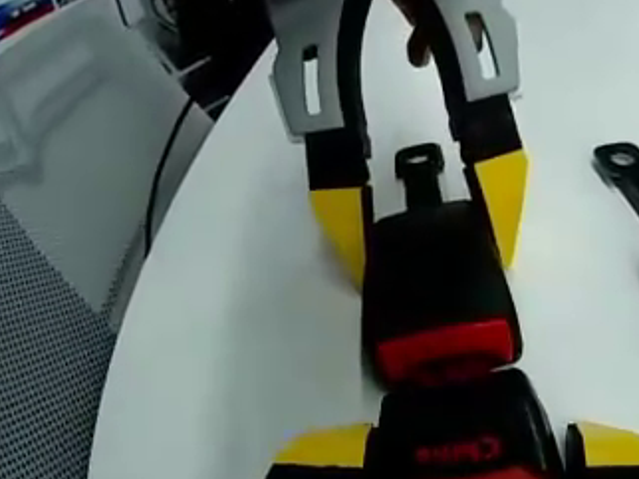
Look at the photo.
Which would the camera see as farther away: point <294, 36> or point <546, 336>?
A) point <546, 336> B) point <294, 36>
B
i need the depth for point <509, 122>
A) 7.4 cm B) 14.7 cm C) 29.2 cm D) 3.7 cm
B
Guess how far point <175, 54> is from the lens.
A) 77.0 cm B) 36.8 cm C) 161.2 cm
C
